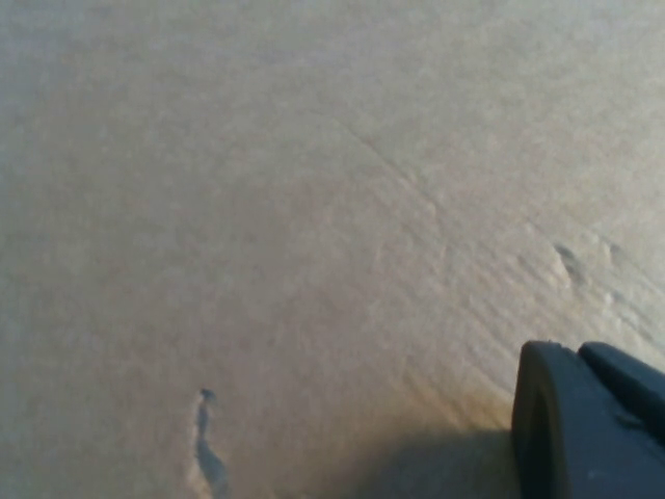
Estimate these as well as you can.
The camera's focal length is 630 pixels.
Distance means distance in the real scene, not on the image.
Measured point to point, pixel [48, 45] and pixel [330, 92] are 8 centimeters apart.
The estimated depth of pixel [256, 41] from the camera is 19 centimeters.
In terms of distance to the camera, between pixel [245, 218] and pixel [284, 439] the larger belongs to pixel [245, 218].
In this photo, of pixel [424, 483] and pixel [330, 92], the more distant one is pixel [330, 92].
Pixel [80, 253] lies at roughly 14 centimeters from the camera.
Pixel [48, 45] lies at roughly 17 centimeters from the camera.
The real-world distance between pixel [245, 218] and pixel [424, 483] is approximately 7 centimeters.
